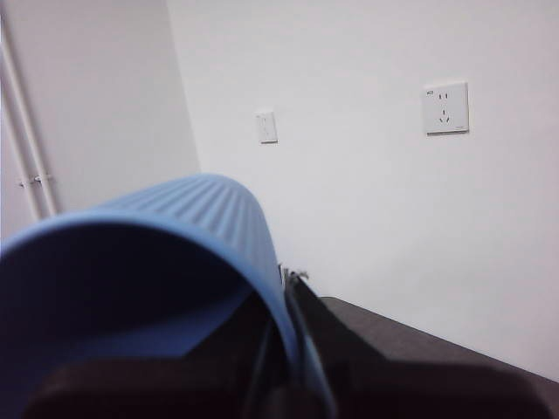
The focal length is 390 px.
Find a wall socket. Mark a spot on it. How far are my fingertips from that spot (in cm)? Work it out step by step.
Where the fingertips would meet: pixel (286, 284), depth ≈ 13.4 cm
Wall socket: pixel (445, 108), depth ≈ 73.2 cm
Ahead = object depth - fingertip depth = 73.2 - 13.4 = 59.8 cm
Right of the fingertips ≈ 29.3 cm
Down from the fingertips ≈ -21.0 cm
Straight-line distance = √(ahead² + right² + down²) = √(59.8² + 29.3² + (-21.0)²) = 69.8 cm
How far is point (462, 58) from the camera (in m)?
0.690
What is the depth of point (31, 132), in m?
1.032
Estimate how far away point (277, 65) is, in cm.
100.2
